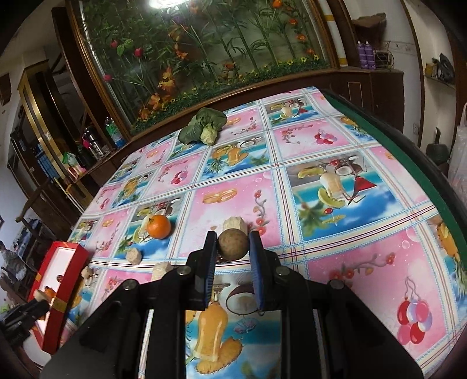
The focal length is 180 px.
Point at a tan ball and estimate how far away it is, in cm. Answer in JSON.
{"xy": [232, 241], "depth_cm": 11.2}
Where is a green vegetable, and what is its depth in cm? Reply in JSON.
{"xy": [203, 128], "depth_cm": 42.0}
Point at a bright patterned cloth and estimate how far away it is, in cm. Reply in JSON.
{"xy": [326, 198], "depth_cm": 18.7}
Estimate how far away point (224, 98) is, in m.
1.117
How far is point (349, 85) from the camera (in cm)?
91.1
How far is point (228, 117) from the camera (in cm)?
49.8
